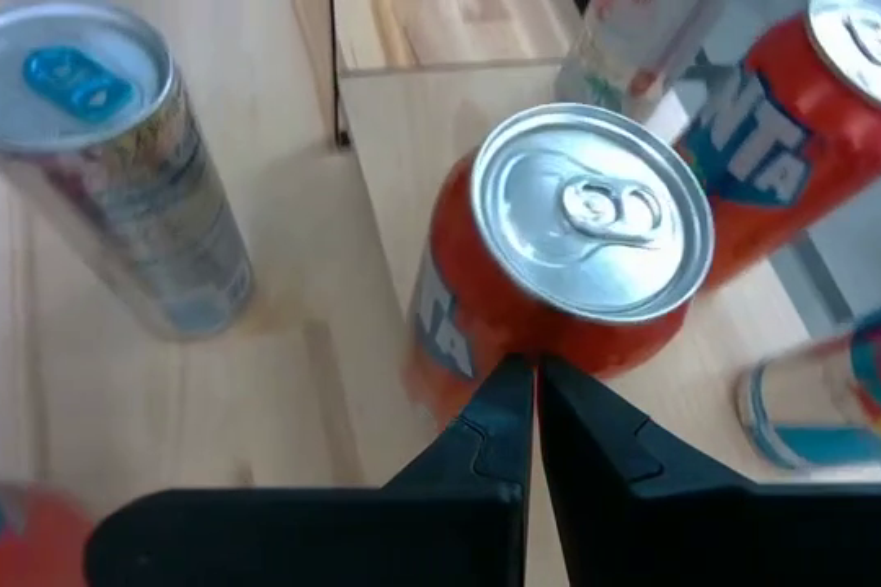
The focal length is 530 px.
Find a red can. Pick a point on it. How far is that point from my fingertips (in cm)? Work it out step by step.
Where the fingertips would meet: at (545, 378), depth ≈ 10.9 cm
Red can: at (818, 116), depth ≈ 16.2 cm
Ahead = object depth − fingertip depth = 16.2 − 10.9 = 5.3 cm
Right of the fingertips ≈ 8.9 cm
Down from the fingertips ≈ -7.1 cm
Total distance = √(ahead² + right² + down²) = √(5.3² + 8.9² + (-7.1)²) = 12.6 cm
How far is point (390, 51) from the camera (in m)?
0.342
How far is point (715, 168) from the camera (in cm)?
19.7
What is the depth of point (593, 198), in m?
0.115
